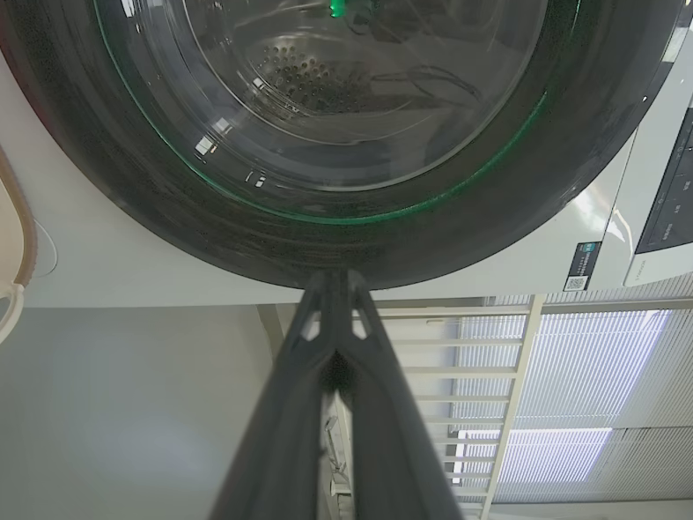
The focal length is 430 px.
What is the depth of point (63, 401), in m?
0.66
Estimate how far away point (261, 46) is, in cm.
37.0
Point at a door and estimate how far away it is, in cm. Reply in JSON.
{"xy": [599, 123], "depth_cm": 31.7}
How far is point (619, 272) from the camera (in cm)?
46.2
